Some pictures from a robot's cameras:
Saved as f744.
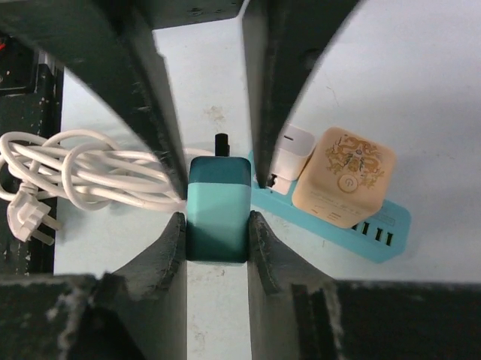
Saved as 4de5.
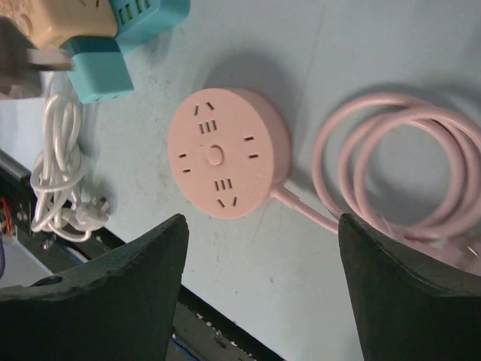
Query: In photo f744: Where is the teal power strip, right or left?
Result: Right
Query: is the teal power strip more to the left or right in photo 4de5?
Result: Left
